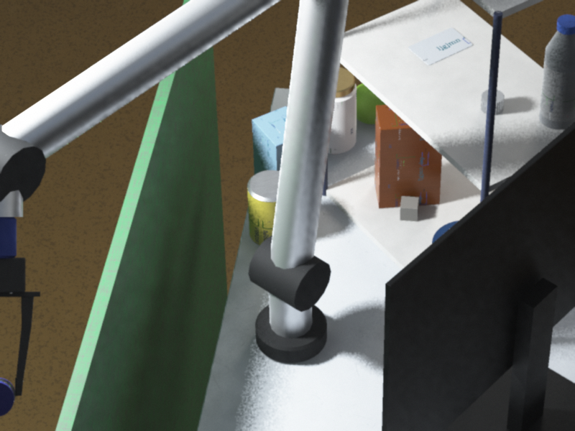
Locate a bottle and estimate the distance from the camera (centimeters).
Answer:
(559, 77), 265.9 centimeters

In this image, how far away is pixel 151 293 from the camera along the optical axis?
289.1 cm

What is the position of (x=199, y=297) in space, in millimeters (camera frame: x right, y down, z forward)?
(-158, 146, 3362)

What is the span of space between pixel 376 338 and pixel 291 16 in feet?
6.181

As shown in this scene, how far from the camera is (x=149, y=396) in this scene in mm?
2947

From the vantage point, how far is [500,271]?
8.036 ft

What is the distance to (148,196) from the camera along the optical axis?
280.1 centimetres

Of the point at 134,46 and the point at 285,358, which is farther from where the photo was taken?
the point at 285,358

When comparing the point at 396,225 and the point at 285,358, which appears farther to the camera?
the point at 396,225

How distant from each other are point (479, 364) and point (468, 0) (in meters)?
2.250

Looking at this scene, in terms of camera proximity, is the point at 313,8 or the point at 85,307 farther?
the point at 85,307

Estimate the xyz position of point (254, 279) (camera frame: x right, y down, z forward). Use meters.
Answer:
(-0.049, 0.095, 2.775)

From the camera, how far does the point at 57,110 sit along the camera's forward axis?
233.1 cm

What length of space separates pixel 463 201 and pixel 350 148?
0.230 metres

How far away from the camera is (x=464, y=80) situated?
9.221ft

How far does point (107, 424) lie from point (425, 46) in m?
0.758

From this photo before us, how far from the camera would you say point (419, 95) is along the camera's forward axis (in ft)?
9.144

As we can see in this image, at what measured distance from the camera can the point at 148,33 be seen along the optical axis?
2.373 m
